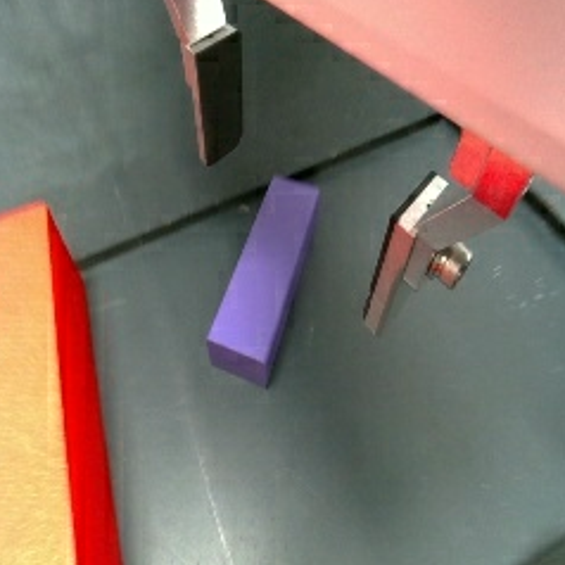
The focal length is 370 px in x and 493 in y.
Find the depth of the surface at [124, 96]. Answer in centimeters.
22.3 cm
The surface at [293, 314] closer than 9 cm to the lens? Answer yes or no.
no
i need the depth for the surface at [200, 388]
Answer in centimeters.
19.3 cm
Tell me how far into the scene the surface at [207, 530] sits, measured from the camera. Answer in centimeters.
16.1 cm
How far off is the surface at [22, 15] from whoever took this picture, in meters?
0.202 m
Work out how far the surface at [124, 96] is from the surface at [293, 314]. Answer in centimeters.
14.2 cm
